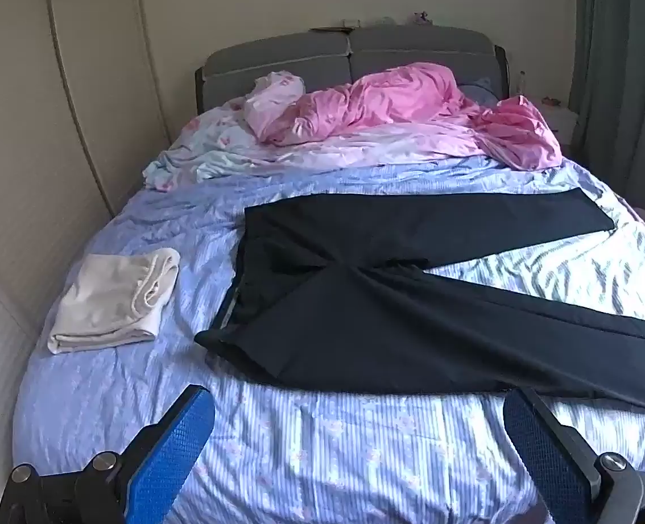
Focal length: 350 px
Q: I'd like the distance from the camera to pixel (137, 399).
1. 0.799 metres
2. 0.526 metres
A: 2
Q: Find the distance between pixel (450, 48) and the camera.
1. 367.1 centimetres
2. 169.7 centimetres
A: 2
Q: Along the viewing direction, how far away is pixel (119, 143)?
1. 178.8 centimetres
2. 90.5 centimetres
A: 1
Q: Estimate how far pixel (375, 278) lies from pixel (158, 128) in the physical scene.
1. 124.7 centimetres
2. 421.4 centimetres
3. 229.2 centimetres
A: 3
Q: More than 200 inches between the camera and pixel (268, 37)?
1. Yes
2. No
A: 2
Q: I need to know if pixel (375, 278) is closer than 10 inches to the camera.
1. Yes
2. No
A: 2
